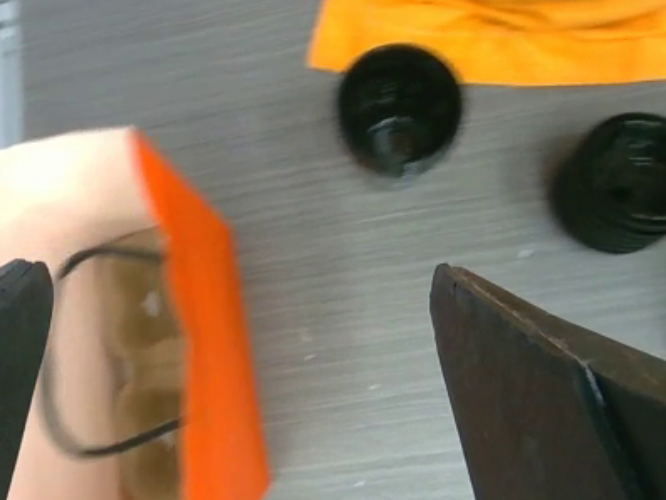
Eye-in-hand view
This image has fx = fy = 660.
i need the depth for pixel 643,145 493 mm
what depth is pixel 131,272 at 542 mm
Not the pixel distance, the real one: how far is pixel 368,329 from pixel 601,205? 196 mm
Quick check: how far is pixel 133,395 from pixel 643,145? 426 mm
Tell me if pixel 368,329 is nearer to the camera than 1000 mm. Write 1 for yes and 0 for no. 1
I'm trying to figure out if pixel 133,395 or pixel 61,220 is closer to the camera. Which? pixel 61,220
What's the range from the camera to pixel 601,205? 485 mm
